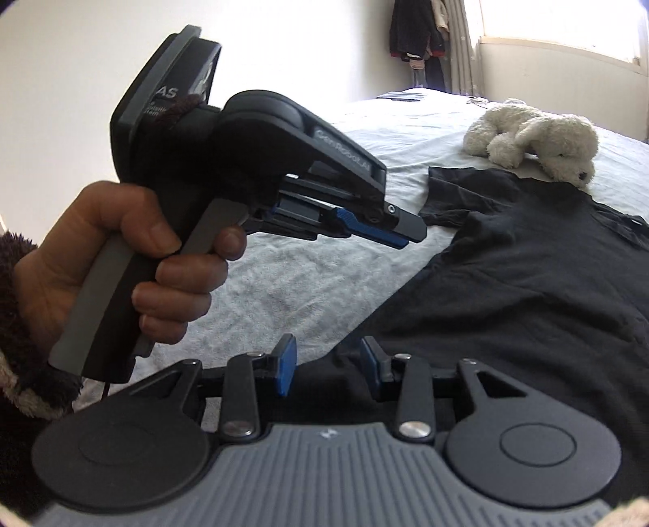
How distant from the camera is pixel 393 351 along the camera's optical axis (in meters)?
0.178

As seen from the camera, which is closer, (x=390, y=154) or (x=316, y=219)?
(x=316, y=219)

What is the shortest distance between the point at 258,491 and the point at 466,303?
0.650 feet

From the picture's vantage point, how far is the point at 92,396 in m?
0.171

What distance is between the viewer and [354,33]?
1.677m

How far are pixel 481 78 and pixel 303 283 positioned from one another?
99.20 inches

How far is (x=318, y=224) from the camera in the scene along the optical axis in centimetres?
17.5

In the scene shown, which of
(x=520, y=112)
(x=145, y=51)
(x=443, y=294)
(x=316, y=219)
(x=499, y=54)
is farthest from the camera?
(x=499, y=54)

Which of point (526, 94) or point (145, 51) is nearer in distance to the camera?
point (145, 51)

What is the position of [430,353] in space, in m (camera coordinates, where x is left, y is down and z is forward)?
(-0.065, 0.052, 0.174)

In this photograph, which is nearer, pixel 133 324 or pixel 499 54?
pixel 133 324

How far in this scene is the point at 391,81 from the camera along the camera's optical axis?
2.069 meters

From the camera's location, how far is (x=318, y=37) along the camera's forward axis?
5.069 feet

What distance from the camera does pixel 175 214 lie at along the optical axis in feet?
0.382

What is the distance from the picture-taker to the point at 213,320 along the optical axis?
0.232 metres

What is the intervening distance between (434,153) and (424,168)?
8.8cm

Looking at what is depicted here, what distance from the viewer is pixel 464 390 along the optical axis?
0.235 ft

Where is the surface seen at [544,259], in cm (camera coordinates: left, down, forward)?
(-19.8, -0.8, 22.1)

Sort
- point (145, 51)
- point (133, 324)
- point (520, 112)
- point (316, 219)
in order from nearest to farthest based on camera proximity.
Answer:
point (133, 324)
point (316, 219)
point (520, 112)
point (145, 51)

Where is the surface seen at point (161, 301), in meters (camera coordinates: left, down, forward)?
(0.068, 0.014, 0.111)

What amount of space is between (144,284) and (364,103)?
1.339 metres

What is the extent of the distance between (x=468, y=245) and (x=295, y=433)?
0.239 metres

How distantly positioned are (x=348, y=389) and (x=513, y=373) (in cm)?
10.2
